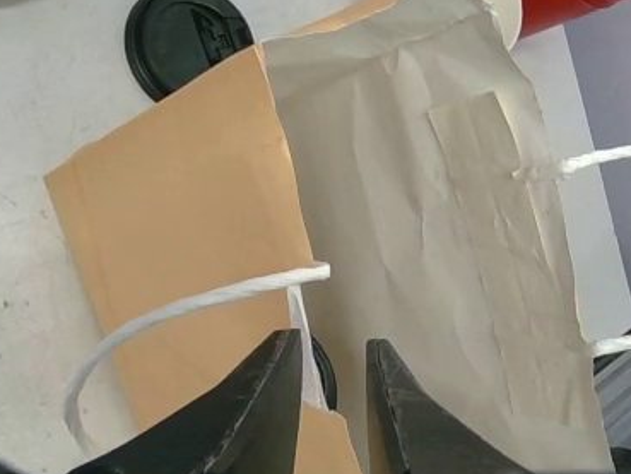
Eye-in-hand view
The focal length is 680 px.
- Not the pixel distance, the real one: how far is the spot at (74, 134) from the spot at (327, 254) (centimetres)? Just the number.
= 17
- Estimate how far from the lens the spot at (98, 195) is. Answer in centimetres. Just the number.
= 34
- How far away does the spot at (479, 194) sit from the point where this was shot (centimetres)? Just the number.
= 29
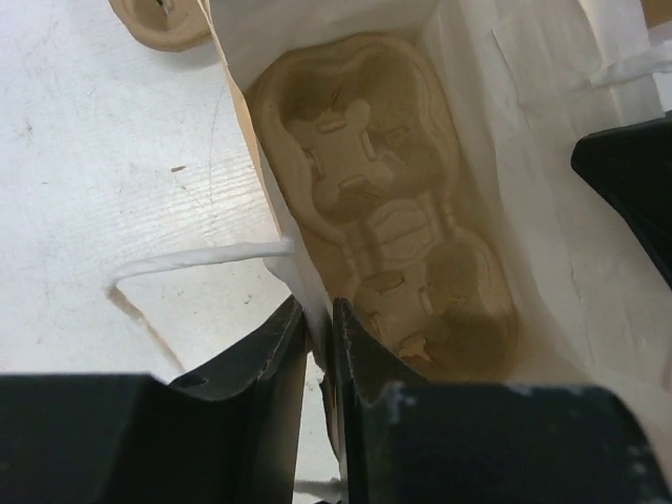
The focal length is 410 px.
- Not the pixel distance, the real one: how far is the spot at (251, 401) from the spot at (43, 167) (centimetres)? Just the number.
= 38
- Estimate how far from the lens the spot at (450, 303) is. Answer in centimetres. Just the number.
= 24
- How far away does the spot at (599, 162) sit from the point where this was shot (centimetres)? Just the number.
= 13
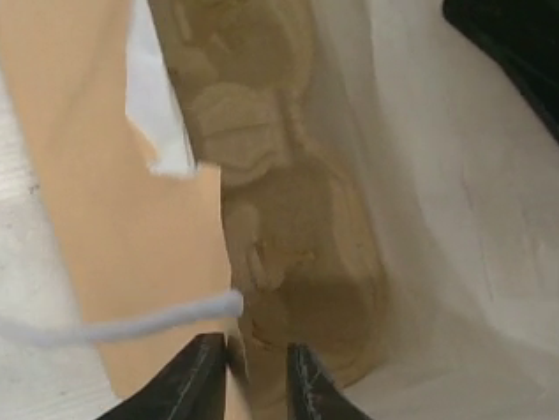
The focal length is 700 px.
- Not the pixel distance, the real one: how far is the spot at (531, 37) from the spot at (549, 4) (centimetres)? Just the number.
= 1
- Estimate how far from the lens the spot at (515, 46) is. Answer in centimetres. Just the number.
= 18
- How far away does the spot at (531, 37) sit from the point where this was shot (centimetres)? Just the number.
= 17
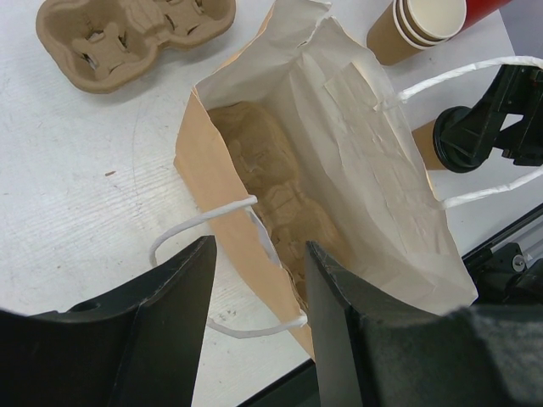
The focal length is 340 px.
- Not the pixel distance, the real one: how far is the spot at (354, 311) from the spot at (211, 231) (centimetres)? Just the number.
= 38
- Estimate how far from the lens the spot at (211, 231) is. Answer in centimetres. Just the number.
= 44
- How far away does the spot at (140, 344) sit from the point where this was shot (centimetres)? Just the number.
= 7
